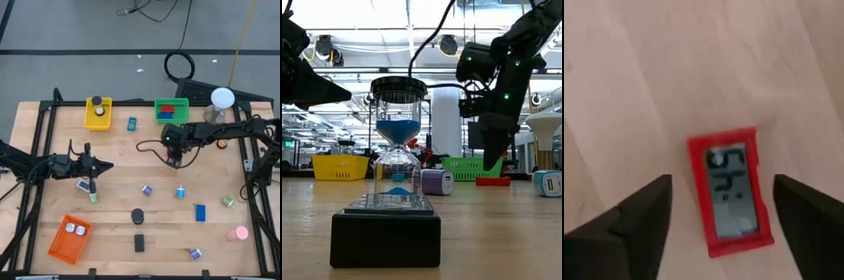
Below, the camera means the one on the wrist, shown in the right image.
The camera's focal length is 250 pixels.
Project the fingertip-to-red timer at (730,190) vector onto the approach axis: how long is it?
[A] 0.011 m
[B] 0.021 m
B
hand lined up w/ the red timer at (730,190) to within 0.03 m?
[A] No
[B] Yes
B
